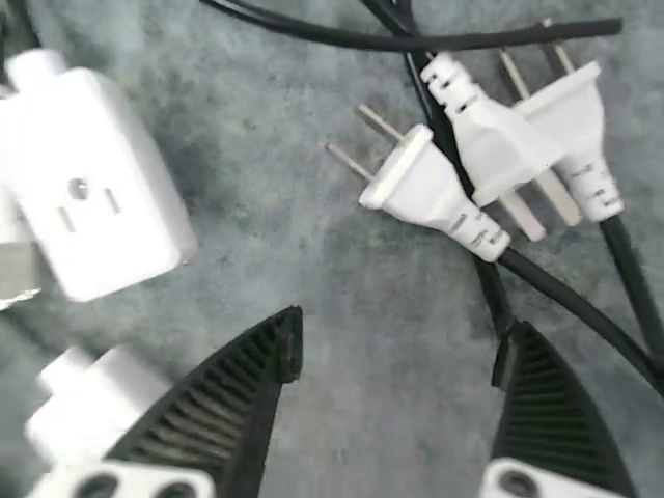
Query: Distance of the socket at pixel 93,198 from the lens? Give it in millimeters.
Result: 108 millimeters
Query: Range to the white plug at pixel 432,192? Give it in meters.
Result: 0.119 meters
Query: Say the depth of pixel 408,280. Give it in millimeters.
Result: 135 millimeters
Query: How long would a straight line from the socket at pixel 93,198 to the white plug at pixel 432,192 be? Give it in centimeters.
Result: 8.1 centimeters
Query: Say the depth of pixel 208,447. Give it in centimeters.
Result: 8.2 centimeters
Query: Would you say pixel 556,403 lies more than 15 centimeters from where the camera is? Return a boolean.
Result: false
